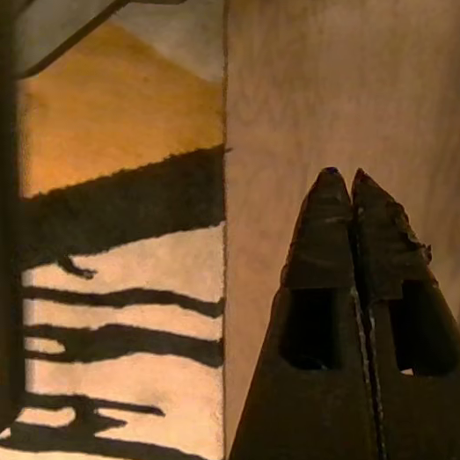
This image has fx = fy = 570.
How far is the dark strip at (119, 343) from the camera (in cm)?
72.9
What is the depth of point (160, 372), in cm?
70.5
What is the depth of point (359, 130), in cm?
56.8
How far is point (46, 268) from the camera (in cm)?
67.1
